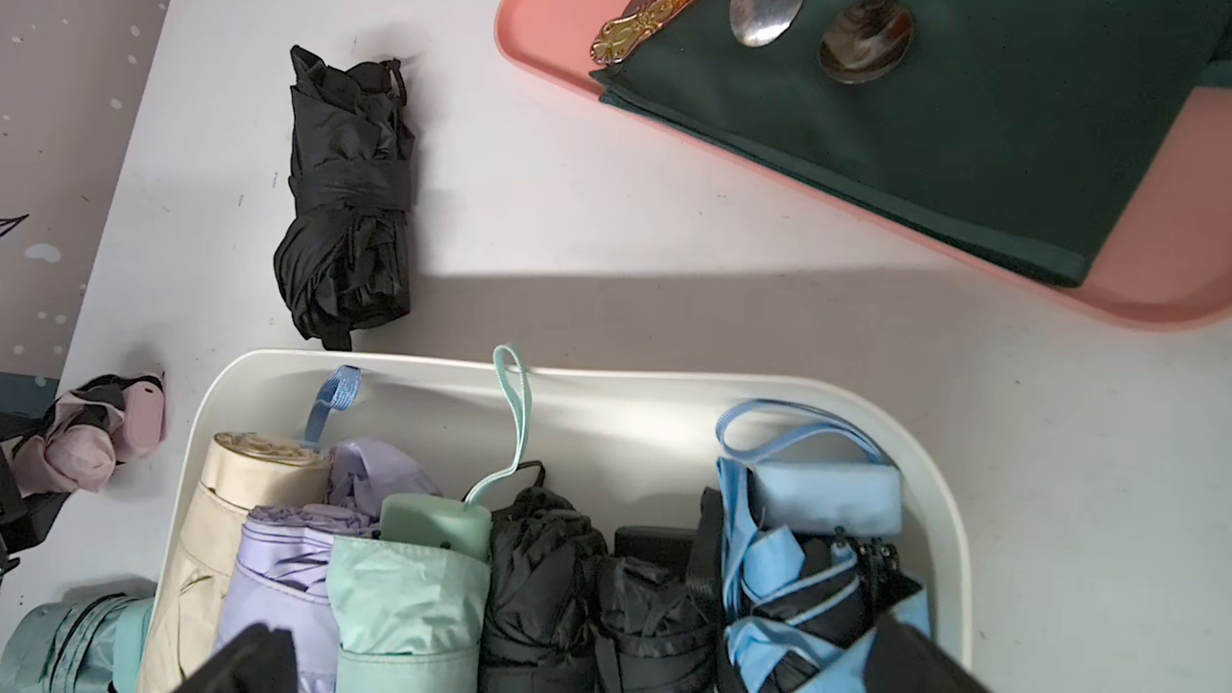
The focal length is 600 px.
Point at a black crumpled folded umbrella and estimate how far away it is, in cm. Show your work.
Position in the image: (347, 215)
Endpoints: (293, 197), (413, 202)
Size in the image = √((413 − 293)² + (202 − 197)²) = 120 px
Physical size ≈ 7.3 cm
Depth = focal length × physical size ÷ size in the image = 600 × 7.3 ÷ 120 = 36.5 cm
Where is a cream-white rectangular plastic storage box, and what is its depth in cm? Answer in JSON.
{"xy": [641, 384], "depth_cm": 23.5}
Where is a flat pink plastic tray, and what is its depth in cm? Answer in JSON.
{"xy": [1196, 301], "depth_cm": 21.5}
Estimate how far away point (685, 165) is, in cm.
31.9
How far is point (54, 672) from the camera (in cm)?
40.8
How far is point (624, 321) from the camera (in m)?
0.316
